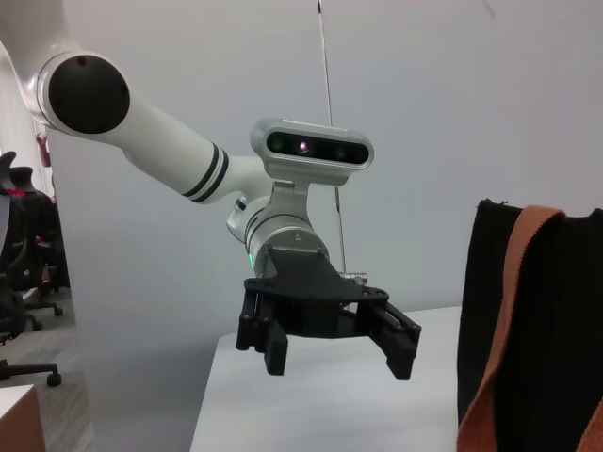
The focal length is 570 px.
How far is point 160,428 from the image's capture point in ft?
2.89

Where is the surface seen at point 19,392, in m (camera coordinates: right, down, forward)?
(-0.593, 0.339, 1.183)

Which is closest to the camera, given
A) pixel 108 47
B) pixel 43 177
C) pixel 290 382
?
pixel 290 382

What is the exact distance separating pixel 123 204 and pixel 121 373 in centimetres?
25.5

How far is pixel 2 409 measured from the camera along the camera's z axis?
3.633 ft

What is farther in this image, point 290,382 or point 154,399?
point 154,399

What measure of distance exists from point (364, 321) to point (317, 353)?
355 mm

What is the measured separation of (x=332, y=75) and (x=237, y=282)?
0.33m

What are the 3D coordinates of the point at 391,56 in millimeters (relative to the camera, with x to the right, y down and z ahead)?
(120, -246, 821)

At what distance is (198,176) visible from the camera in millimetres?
531

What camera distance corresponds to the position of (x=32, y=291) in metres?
4.05

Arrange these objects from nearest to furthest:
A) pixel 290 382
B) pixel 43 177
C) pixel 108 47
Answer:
pixel 290 382 < pixel 108 47 < pixel 43 177

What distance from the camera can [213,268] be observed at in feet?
2.79

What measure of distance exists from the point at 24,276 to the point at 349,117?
3061 millimetres

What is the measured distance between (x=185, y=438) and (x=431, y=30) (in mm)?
710

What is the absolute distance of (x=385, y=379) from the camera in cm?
61.8

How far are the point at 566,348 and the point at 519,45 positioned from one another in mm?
663

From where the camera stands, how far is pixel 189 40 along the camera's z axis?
80.5 cm

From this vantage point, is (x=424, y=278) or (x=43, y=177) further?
(x=43, y=177)

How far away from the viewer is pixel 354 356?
0.69 m

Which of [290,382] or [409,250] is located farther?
[409,250]

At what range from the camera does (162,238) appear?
84.0 cm

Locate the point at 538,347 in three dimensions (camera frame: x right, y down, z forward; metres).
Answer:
(0.118, 0.061, 0.294)
